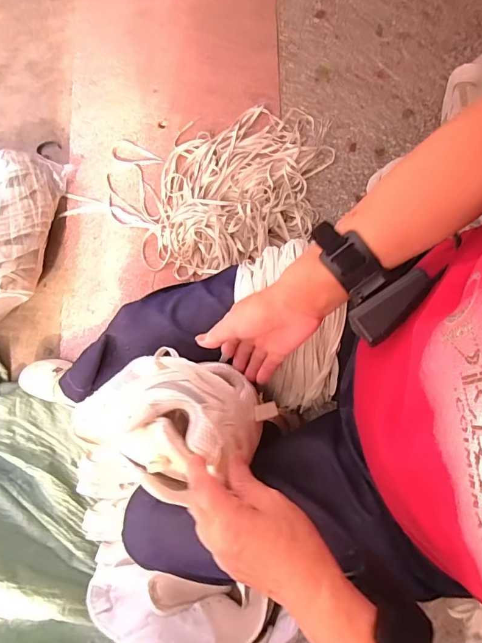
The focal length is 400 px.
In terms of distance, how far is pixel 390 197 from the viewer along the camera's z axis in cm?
30.9

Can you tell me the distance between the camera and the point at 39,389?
79.8cm

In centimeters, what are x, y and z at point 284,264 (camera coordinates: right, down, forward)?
(4.8, -6.5, 44.9)

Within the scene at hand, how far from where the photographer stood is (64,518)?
2.626ft

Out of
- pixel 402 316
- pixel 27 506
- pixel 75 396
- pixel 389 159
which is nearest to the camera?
pixel 402 316

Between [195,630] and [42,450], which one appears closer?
[195,630]

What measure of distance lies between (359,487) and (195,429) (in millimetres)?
197

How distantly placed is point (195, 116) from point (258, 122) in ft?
0.489

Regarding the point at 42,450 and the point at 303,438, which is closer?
the point at 303,438

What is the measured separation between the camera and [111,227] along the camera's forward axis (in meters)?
0.900

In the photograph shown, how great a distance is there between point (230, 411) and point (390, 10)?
3.778 ft

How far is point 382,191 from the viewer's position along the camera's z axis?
312mm

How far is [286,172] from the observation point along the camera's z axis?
88.9 centimetres

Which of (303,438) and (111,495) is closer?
(303,438)

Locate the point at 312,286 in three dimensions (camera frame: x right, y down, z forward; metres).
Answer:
(0.059, -0.029, 0.333)

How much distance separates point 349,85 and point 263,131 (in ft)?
0.806

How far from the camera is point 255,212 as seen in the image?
85.5 cm

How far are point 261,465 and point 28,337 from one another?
2.213 feet

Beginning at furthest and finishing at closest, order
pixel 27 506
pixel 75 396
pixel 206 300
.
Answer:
pixel 27 506 > pixel 75 396 > pixel 206 300

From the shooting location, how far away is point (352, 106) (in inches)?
37.21

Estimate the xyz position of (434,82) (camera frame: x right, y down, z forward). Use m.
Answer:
(0.468, -0.578, 0.955)

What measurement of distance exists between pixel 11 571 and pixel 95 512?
17.6 cm

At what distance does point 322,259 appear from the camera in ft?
1.075
